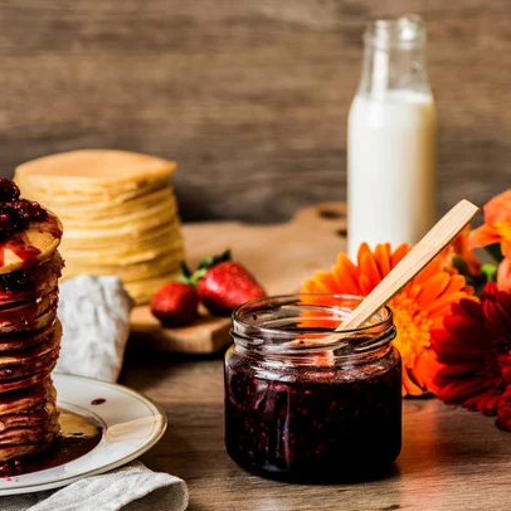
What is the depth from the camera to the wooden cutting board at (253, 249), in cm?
125.8
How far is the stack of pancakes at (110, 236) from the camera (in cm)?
116.2
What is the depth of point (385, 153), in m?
1.109
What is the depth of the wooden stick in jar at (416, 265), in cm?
85.9
